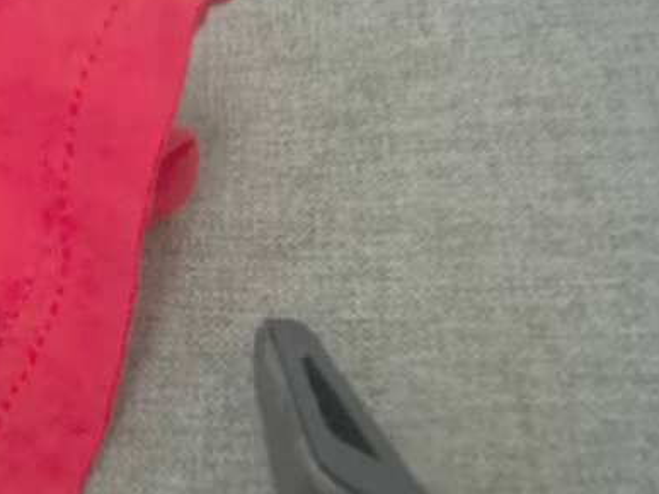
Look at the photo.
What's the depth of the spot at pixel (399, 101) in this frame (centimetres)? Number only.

12.1

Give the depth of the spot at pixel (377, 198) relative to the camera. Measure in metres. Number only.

0.112

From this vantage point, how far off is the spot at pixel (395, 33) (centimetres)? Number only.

12.9

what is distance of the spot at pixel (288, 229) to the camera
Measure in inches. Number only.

4.3

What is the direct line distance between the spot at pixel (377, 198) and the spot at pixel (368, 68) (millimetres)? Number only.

23

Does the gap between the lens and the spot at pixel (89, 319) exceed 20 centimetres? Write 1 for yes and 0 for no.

0

